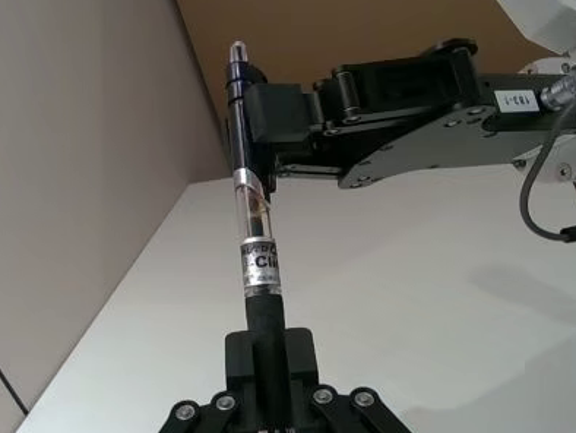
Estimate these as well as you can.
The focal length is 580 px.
[INFO] the pen at (x=256, y=252) distance to camera: 175 millimeters
[INFO] closest to lens, pixel (x=570, y=89) or pixel (x=306, y=407): Pixel (x=306, y=407)
[INFO] pixel (x=27, y=88) distance to camera: 599 millimeters
[INFO] depth reading for pixel (x=342, y=359): 499 millimeters
[INFO] depth reading for pixel (x=164, y=168): 851 millimeters
